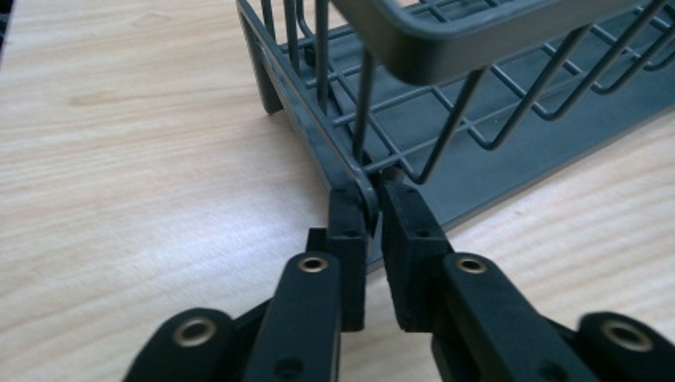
[request] The spot at pixel (212,51) and the spot at pixel (389,333): which of them is farther from the lens?
[reply] spot at pixel (212,51)
[request] From the spot at pixel (562,152), how far is the spot at pixel (75,150) (cm)? Digits only.
[reply] 22.2
[request] Which lies at a shorter distance from the camera: the spot at pixel (589,260) or the spot at pixel (113,80)?
[reply] spot at pixel (589,260)
